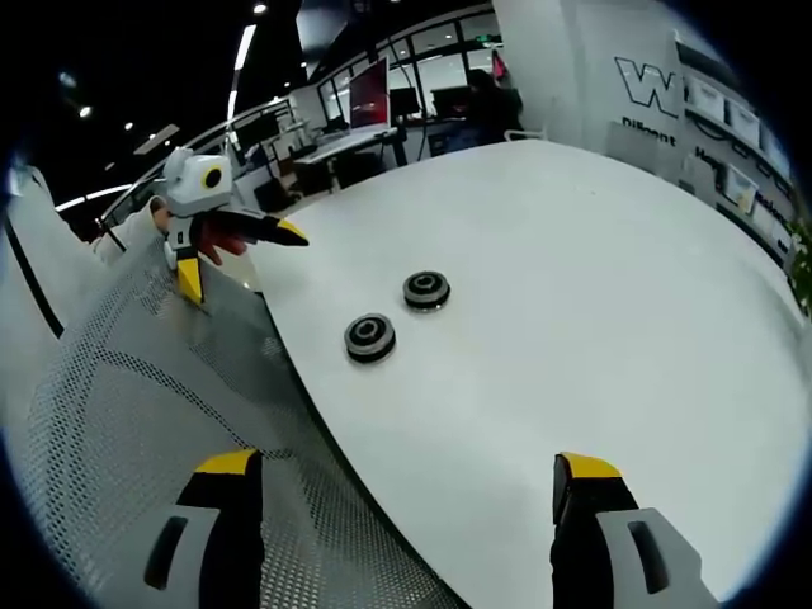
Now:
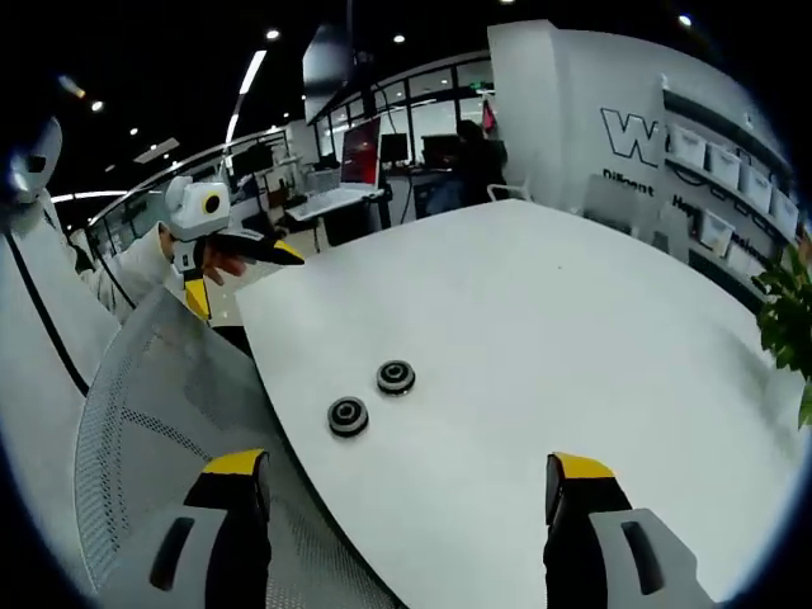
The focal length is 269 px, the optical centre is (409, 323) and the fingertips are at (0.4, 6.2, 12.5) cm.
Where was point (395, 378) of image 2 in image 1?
[426, 289]
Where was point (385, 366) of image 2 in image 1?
[412, 277]
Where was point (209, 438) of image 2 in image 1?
[201, 377]
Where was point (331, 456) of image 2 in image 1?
[347, 384]
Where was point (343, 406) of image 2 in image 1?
[363, 324]
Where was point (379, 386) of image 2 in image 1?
[407, 300]
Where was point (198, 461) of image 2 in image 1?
[184, 402]
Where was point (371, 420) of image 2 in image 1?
[398, 338]
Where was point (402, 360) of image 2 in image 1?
[434, 271]
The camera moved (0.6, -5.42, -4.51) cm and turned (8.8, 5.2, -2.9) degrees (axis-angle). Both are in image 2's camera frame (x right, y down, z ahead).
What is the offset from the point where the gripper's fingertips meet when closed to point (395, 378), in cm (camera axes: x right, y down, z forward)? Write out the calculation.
In image 1: (426, 289)
Lens distortion: small
Corrected for the turn = (426, 289) rotated by (-8.8, -5.2, 2.9) degrees = (402, 331)
Disparity in y = 331 - 378 = -47 px
Pixels from centre = 331 - 323 = 8 px
Depth = (focal length * move down - pixels from centre * move ahead) / disparity = (269 * (-5.42) - 8 * (-4.51)) / (-47) = (-1457.98 - (-36.08)) / (-47) = -1421.9 / (-47) = 30.3 cm
Right of the camera = (x - centre x) * depth / focal length = (395 - 409) * 30.3 / 269 = -1.6 cm
Down from the camera = (y - centre y) * depth / focal length = (378 - 323) * 30.3 / 269 = 6.2 cm
From the fingertips = (right, down, depth) - fingertips = (-1.6, 6.2, 30.3) - (0.4, 6.2, 12.5) = (-2.0, 0.0, 17.8) cm
Would the fingertips close on that exact spot? no
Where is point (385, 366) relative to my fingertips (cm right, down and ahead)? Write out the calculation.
In image 1: (412, 277)
Lens distortion: small
Corrected for the turn = (412, 277) rotated by (-8.8, -5.2, 2.9) degrees = (389, 318)
Disparity in y = 318 - 366 = -48 px
Pixels from centre = 318 - 323 = -5 px
Depth = (focal length * move down - pixels from centre * move ahead) / disparity = (269 * (-5.42) - (-5) * (-4.51)) / (-48) = (-1457.98 - 22.55) / (-48) = -1480.53 / (-48) = 30.8 cm
Right of the camera = (x - centre x) * depth / focal length = (385 - 409) * 30.8 / 269 = -2.7 cm
Down from the camera = (y - centre y) * depth / focal length = (366 - 323) * 30.8 / 269 = 4.9 cm
From the fingertips = (right, down, depth) - fingertips = (-2.7, 4.9, 30.8) - (0.4, 6.2, 12.5) = (-3.1, -1.3, 18.3) cm
Would the fingertips close on that exact spot? no
